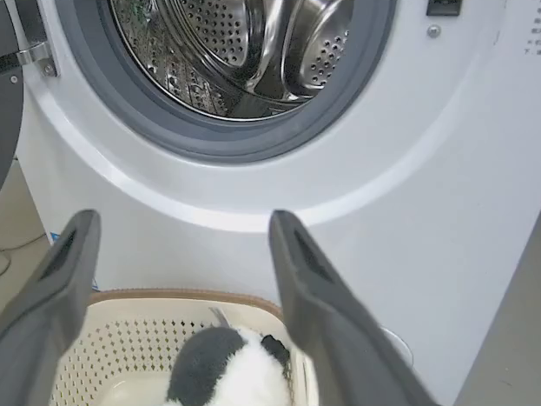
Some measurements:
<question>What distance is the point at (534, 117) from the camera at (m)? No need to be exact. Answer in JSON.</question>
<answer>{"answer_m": 0.35}</answer>
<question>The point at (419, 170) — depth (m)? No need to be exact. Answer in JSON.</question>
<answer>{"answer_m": 0.40}</answer>
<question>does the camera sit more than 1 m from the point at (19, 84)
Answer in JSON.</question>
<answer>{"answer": false}</answer>
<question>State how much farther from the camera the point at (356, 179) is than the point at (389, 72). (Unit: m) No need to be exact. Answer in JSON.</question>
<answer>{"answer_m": 0.06}</answer>
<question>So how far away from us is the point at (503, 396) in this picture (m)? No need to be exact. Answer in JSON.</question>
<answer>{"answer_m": 0.62}</answer>
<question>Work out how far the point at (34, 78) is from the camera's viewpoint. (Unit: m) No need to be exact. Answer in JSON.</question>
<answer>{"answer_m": 0.49}</answer>
